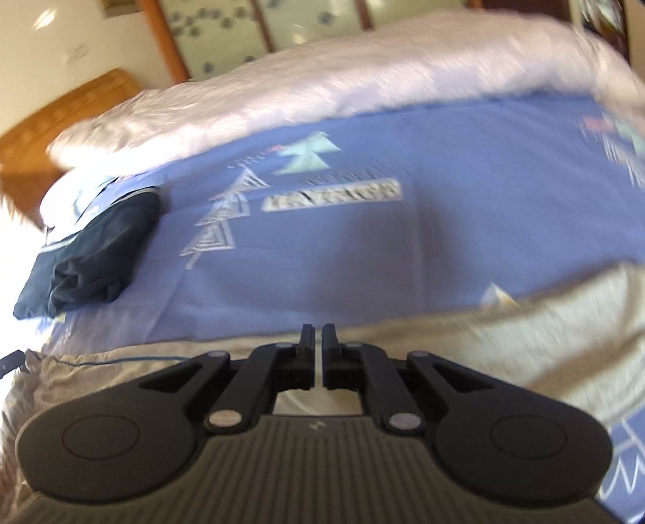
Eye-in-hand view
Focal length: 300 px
<question>Hey, which is nearer the camera, the pants @ (x=505, y=344) or the spot at (x=299, y=158)?</question>
<answer>pants @ (x=505, y=344)</answer>
<question>Report the depth value at the spot at (x=106, y=203). [centimetres] Digits only.</question>
<answer>65.7</answer>
<question>I wonder if the spot at (x=477, y=336) is further away from the camera than the spot at (x=70, y=172). Reply YES or NO.</question>
<answer>NO.</answer>
<question>how far the spot at (x=70, y=172) from the pants @ (x=505, y=344)
[centimetres] Digits only.</question>
<answer>123.7</answer>
<question>is the camera less than 70 cm away from the spot at (x=330, y=258)
Reply YES or NO.</question>
<answer>YES.</answer>
<question>Please verify whether the lens is less than 67 cm from the spot at (x=163, y=97). Reply YES or NO.</question>
<answer>NO.</answer>
<question>Tell me the distance from the viewpoint to the spot at (x=387, y=197). [centimetres] Digits only.</question>
<answer>32.7</answer>
<question>Please estimate how far the spot at (x=106, y=203) lies from the spot at (x=387, y=197). [centimetres] Digits only.</question>
<answer>73.4</answer>
